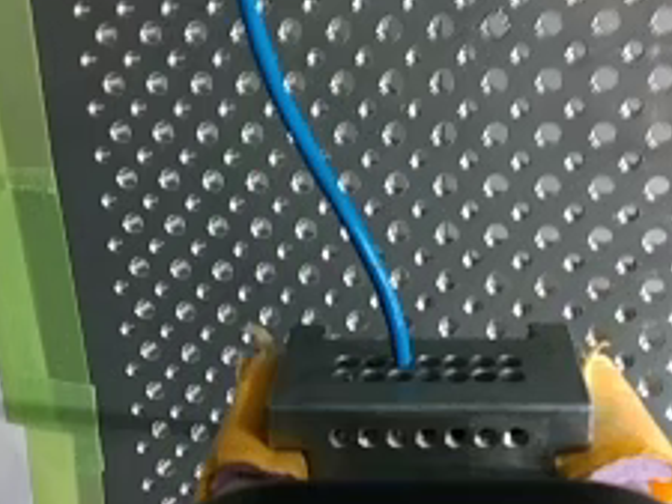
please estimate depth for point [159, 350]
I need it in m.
Point [159, 350] sits about 0.416 m away.
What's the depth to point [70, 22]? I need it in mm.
That's 383 mm.
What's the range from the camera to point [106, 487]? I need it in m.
I'd estimate 0.449 m.
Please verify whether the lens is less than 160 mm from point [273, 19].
no
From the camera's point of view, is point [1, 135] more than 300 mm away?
yes
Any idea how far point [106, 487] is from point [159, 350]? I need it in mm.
roughly 84 mm
